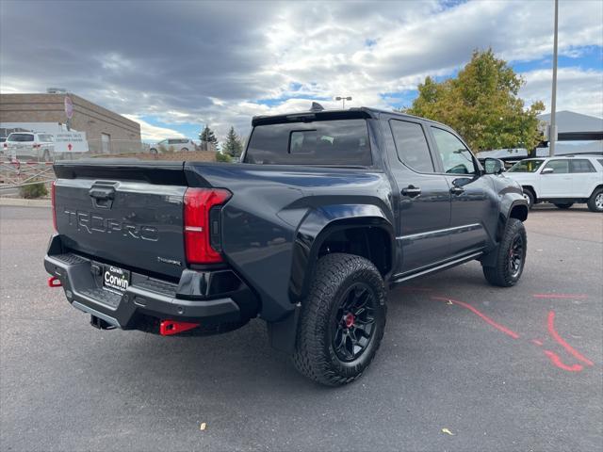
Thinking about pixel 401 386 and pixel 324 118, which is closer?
pixel 401 386

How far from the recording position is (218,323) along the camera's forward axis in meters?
2.37

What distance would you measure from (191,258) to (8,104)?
5407 cm

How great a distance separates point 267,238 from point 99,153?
114 feet

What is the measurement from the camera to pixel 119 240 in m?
2.63

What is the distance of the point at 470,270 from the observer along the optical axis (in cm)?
625

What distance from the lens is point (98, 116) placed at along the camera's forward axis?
52.7m

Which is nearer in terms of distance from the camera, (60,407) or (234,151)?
(60,407)

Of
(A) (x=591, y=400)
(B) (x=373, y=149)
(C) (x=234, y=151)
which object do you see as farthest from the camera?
(C) (x=234, y=151)

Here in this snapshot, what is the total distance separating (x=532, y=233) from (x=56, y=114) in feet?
160

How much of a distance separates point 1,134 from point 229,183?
3846cm

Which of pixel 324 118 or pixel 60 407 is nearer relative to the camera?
pixel 60 407

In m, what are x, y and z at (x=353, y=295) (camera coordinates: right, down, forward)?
(0.37, 0.48, 3.09)

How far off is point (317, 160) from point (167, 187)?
5.66ft

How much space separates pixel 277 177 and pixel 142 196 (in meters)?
0.76

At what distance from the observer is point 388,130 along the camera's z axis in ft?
12.1

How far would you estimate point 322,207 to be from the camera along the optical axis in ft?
9.20

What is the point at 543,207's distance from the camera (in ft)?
52.1

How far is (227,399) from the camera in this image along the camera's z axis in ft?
9.39

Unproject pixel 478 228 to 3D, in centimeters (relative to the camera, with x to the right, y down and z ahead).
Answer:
(188, 3, 470)

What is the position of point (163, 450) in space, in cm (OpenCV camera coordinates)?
(-74, 120, 236)

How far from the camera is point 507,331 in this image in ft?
13.0

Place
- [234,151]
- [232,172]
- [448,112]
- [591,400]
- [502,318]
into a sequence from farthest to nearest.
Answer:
[234,151]
[448,112]
[502,318]
[591,400]
[232,172]
